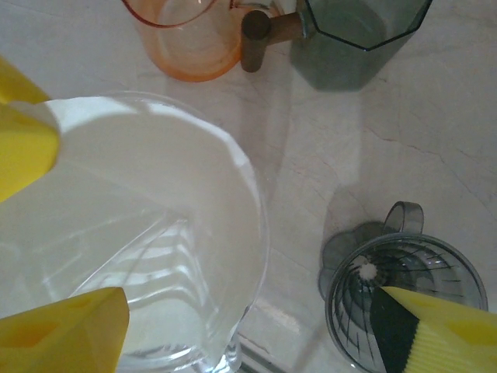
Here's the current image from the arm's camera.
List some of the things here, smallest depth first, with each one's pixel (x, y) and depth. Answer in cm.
gray glass mug: [337, 44]; 22.3 cm
orange glass mug: [189, 40]; 29.2 cm

